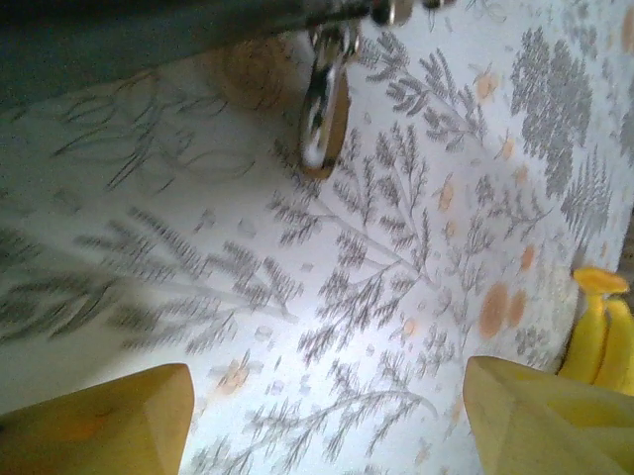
Query: the padlock at <324, 115> further than 6.7 in from cam
True or false?
Result: False.
Query: pixel <383, 240> further than 9.4 in from cam
True or false?
Result: False.
Query: the banana at <599, 336> further than 8 in from cam
True or false?
Result: True.
Query: pixel <403, 367> further than 4 in from cam
True or false?
Result: True.
Query: pixel <52, 313> further than 2 in from cam
True or false?
Result: True.
Query: pixel <293, 162> further than 3 in from cam
True or false?
Result: True.
